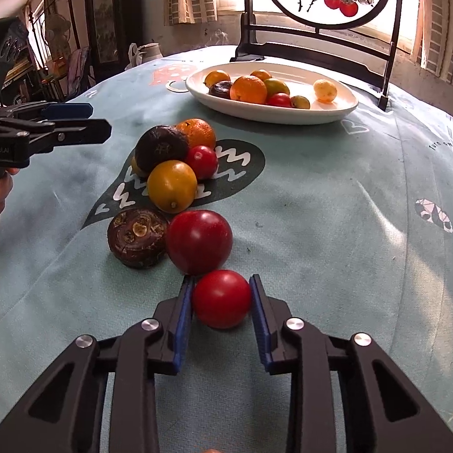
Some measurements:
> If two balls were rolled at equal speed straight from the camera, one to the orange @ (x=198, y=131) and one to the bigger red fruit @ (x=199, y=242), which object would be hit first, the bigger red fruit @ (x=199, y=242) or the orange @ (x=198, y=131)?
The bigger red fruit
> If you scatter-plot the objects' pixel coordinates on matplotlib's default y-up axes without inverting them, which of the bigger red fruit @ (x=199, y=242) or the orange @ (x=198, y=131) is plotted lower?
The orange
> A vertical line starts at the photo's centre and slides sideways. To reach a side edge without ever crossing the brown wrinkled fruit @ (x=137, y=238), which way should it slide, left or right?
Right
